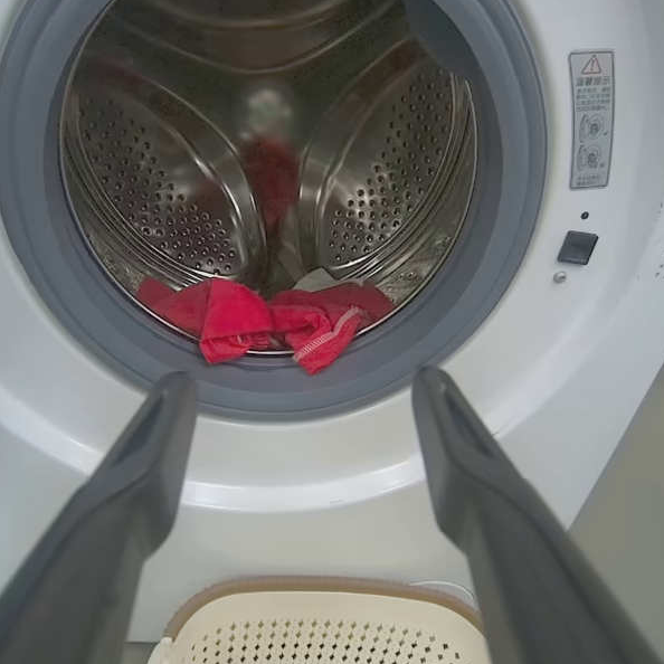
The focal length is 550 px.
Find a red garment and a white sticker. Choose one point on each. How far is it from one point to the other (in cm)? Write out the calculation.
Red garment: at (216, 310), depth ≈ 45.2 cm
White sticker: at (594, 64), depth ≈ 31.2 cm
Gap across the image ≈ 27.8 cm
Depth gap = 45.2 − 31.2 = 14.0 cm
Total distance = √(gap across the image² + depth gap²) = √(27.8² + 14.0²) = 31.1 cm
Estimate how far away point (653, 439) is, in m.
1.05
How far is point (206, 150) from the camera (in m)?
0.67
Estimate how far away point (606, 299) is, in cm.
38.6
